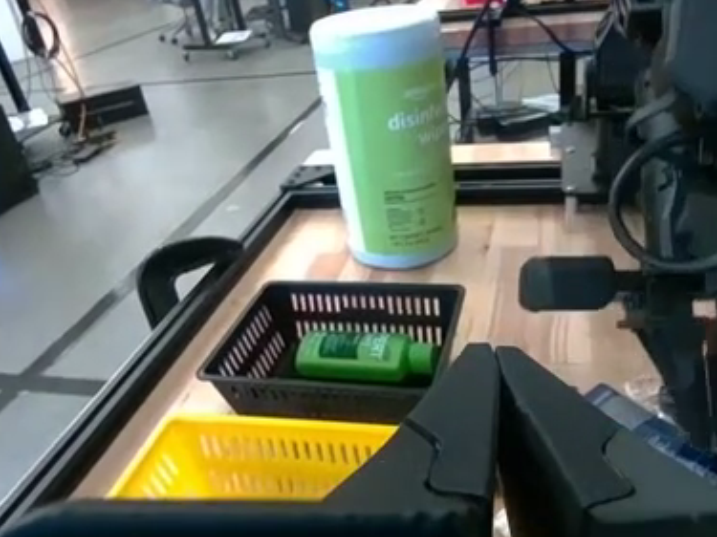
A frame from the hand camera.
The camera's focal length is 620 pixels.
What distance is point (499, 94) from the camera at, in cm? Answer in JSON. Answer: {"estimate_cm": 299.7}
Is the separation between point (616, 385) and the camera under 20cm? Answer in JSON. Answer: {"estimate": false}
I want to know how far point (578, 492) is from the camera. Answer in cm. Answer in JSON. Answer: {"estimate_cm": 5.8}
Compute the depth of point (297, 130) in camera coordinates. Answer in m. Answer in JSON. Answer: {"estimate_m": 3.802}
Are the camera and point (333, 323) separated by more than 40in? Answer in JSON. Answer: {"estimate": false}
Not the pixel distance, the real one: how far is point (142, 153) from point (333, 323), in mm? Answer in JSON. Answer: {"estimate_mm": 3683}
